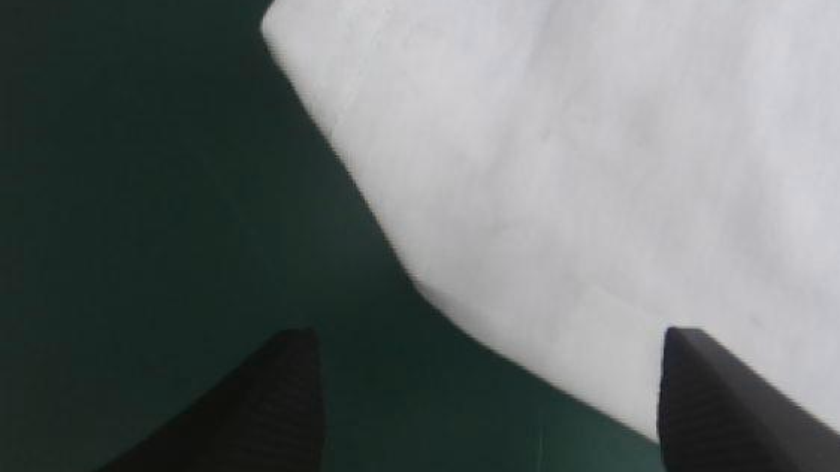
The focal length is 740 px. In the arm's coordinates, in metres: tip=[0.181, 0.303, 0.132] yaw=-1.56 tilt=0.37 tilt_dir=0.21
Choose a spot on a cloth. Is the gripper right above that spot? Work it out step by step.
Cloth: pixel (630, 102)
Going straight down, the gripper lands at: (496, 331)
Offset right in the picture ≈ 0.029 m
Offset up in the picture ≈ 0.052 m
Picture right, in the arm's axes = (cos(yaw), sin(yaw)) = (cos(-1.56), sin(-1.56)) = (0.011, -1.000)
Picture up, in the arm's axes = (-sin(yaw), cos(yaw)) = (1.000, 0.011)
Move = offset right * picture right + offset up * picture up = 0.029 * (0.011, -1.000) + 0.052 * (1.000, 0.011) = (0.052, -0.028) m
Target = tip + move = (0.181, 0.303) + (0.052, -0.028) = (0.233, 0.275) m
Distance to move = sqrt(0.052^2 + (-0.028)^2) = 0.059 m
Lined up (within 0.02 m)? 0.059 >= 0.02, so no
